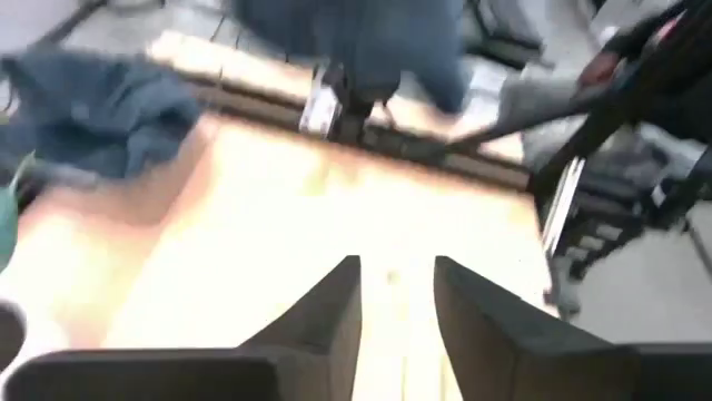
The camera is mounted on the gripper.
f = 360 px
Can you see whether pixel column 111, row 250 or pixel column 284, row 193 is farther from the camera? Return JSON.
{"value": "pixel column 284, row 193"}
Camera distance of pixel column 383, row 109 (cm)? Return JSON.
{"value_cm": 70.9}
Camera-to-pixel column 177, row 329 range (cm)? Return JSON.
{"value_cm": 39.8}
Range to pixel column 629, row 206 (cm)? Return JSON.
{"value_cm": 70.4}
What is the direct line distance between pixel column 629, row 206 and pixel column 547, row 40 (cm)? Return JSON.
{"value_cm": 47.4}
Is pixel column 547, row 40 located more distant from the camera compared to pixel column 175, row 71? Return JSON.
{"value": true}
